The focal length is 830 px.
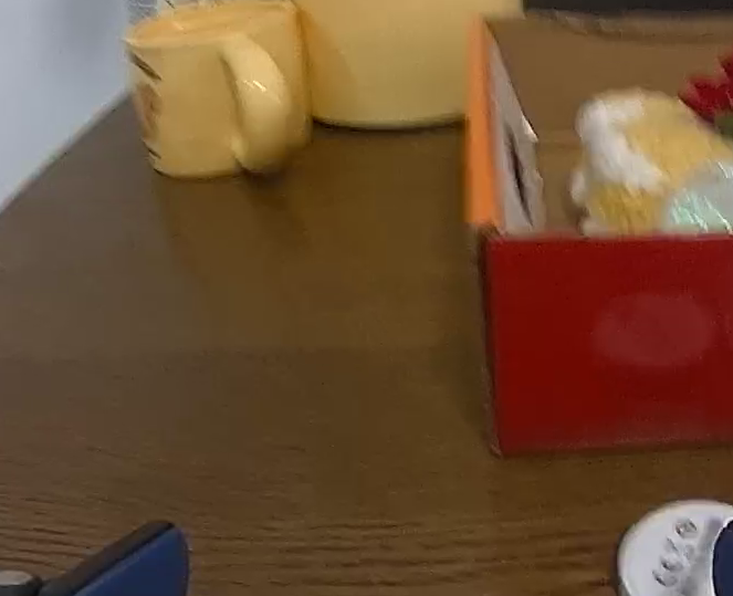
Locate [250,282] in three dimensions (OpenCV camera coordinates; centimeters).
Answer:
(-4.8, -0.6, 33.6)

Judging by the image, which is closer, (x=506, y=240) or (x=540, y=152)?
(x=506, y=240)

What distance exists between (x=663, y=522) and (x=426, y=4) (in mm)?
323

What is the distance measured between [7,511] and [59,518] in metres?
0.021

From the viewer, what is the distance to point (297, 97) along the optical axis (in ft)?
1.485

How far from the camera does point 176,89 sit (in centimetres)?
41.3

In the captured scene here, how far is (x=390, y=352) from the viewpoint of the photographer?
282mm

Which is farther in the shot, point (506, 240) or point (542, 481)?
point (542, 481)

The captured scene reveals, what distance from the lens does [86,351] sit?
12.23 inches

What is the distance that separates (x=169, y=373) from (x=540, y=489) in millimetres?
141

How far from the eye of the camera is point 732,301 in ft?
0.616

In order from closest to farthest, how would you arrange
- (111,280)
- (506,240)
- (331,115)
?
(506,240) → (111,280) → (331,115)

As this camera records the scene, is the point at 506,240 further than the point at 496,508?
No

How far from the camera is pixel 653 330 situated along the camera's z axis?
19.6 cm

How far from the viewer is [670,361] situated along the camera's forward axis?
201 millimetres

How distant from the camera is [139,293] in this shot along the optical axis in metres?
0.342

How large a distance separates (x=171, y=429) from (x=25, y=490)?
0.053 metres

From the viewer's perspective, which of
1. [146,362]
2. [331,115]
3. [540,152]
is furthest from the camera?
[331,115]

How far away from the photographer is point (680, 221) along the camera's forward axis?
21.5cm

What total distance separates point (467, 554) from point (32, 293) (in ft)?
0.812

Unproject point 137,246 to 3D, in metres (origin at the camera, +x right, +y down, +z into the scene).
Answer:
(-0.108, -0.025, 0.380)

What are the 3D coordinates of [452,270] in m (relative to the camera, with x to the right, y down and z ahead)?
(0.034, -0.011, 0.322)
